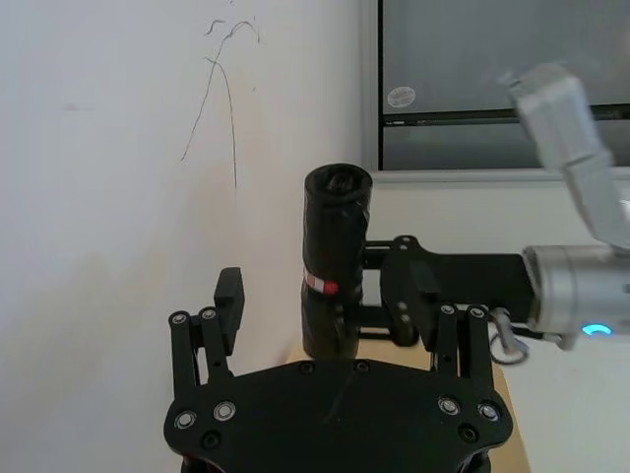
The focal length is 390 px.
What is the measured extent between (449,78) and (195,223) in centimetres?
99.1

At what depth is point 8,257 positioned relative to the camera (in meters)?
0.158

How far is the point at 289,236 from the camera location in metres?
0.502

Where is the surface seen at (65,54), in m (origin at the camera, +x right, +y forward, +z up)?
(-0.115, 0.176, 0.081)

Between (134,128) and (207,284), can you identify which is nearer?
(134,128)

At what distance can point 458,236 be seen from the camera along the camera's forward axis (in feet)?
2.754

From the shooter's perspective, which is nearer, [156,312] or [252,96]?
[156,312]

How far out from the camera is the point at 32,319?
0.558 ft

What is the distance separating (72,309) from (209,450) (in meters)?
0.131

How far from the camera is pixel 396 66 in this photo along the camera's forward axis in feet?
3.519

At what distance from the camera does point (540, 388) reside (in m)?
0.725

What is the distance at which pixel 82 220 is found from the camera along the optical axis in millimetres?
191

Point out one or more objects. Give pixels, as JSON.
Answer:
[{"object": "white-and-red label", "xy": [322, 284]}]

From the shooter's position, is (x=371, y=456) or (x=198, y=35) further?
(x=198, y=35)

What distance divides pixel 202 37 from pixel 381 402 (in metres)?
0.275

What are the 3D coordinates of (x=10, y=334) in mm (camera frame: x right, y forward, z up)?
(-128, 161, -44)

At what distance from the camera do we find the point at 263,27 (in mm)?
385

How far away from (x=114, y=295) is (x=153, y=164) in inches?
3.23
